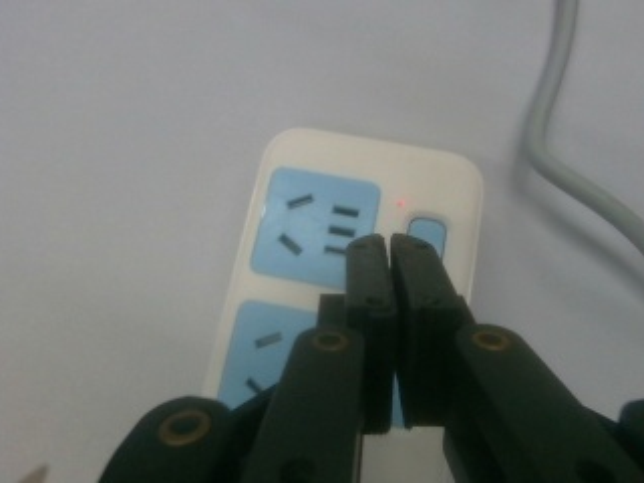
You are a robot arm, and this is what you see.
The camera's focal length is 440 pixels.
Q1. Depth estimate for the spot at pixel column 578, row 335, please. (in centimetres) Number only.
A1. 14.9

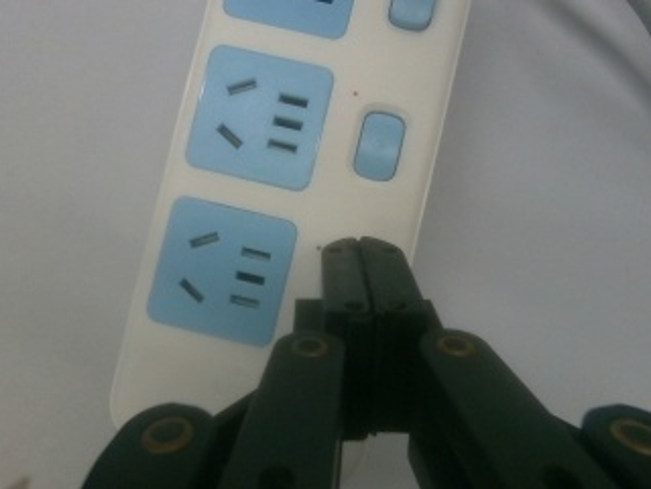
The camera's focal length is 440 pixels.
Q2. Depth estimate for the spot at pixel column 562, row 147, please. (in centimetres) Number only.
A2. 15.0

